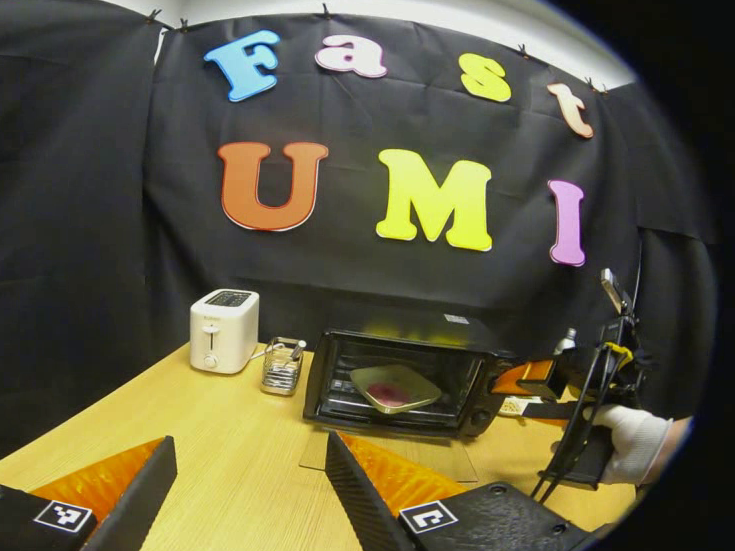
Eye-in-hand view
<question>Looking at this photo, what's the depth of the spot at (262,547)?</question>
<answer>The spot at (262,547) sits about 206 mm away.</answer>
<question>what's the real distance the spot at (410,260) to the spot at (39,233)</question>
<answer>Around 905 mm.</answer>
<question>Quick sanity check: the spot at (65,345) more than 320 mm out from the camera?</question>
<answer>yes</answer>
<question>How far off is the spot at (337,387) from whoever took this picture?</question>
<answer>Close to 532 mm.</answer>
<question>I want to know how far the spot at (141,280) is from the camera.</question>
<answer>731 mm, roughly.</answer>
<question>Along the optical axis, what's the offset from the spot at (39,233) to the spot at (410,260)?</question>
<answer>That's about 445 mm.</answer>
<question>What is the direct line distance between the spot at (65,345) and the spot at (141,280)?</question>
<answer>Around 311 mm, point to point.</answer>
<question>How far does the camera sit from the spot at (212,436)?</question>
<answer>381 mm, roughly.</answer>
